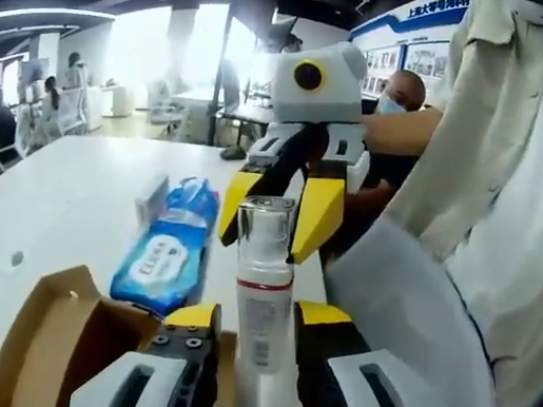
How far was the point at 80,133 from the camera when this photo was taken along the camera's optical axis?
207.2 cm

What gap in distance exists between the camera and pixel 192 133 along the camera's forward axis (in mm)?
2486

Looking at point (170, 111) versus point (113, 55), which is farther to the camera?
point (113, 55)

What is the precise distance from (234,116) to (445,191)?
837 millimetres

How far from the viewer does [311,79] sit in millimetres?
156

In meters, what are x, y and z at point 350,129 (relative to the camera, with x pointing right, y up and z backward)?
(0.065, 0.060, -0.167)

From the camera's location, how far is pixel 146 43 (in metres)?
3.438

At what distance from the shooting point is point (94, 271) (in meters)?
0.271

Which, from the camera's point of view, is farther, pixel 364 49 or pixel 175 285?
pixel 364 49

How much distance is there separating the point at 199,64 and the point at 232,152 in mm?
4407

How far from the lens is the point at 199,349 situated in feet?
0.218

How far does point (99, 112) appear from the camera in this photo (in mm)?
3066

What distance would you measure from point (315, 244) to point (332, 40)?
16.902ft

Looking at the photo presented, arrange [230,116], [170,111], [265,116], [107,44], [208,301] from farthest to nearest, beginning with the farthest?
[107,44] > [170,111] > [265,116] > [230,116] > [208,301]

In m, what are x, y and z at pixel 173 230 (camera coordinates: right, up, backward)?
(-0.169, -0.047, -0.358)

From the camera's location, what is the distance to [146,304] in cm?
22.5

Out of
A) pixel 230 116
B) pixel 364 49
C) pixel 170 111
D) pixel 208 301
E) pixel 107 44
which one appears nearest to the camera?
pixel 208 301

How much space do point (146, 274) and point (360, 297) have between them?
1.064 ft

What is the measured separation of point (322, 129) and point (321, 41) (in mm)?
4967

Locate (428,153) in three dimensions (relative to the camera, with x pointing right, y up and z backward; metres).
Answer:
(0.225, 0.071, -0.254)

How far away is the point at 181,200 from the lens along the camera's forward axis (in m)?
0.403

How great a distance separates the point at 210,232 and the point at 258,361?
32.9 centimetres

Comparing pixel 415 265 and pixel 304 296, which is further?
pixel 304 296
